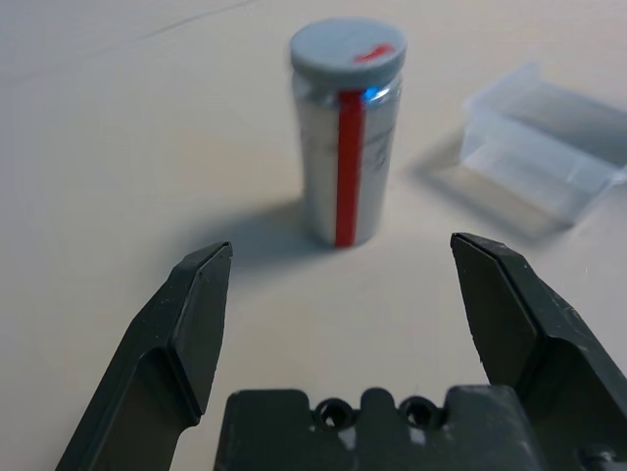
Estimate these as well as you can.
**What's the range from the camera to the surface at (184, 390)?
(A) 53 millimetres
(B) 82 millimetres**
B

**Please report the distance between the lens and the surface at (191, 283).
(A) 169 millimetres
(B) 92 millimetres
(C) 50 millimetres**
B

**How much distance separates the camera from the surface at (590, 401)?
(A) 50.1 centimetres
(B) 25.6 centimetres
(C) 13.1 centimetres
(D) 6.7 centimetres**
D

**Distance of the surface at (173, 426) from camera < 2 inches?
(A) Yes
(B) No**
B

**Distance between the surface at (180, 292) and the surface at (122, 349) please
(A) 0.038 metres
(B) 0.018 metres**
B

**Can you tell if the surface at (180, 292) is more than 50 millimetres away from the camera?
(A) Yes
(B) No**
A

